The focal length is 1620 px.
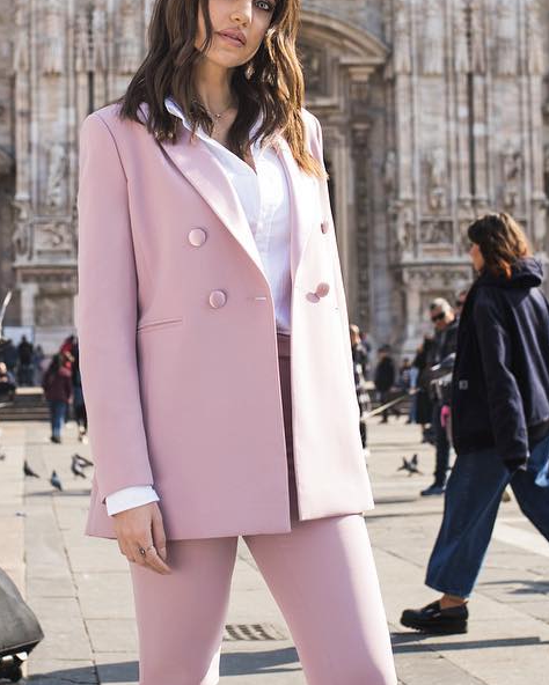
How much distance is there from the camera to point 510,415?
638 centimetres

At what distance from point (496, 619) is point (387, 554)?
251 cm

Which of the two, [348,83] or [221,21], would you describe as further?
[348,83]

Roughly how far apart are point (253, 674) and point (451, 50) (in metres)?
25.4

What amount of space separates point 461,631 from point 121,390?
4.17 meters

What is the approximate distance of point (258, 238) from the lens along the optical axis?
2845 mm

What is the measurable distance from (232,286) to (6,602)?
10.1 ft

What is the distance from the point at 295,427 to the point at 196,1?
30.7 inches

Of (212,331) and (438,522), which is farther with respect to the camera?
(438,522)

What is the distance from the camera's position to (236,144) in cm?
293

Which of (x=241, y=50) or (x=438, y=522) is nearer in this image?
(x=241, y=50)

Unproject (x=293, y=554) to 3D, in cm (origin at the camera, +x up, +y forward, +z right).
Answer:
(-36, 275, 3)

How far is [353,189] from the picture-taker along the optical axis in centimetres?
3049

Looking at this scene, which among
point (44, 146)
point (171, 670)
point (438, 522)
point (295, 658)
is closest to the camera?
point (171, 670)

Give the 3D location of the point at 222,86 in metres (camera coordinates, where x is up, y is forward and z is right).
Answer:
(0.47, 2.96, -0.09)

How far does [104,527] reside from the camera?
9.28 ft

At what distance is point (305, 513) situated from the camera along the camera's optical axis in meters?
2.71

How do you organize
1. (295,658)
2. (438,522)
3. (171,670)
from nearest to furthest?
(171,670) < (295,658) < (438,522)

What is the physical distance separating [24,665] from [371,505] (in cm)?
311

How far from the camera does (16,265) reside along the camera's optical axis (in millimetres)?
28639

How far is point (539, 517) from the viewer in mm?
6548

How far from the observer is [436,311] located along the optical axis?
14.1 metres

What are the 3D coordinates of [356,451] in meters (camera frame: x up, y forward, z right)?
(-0.19, 2.86, 0.14)
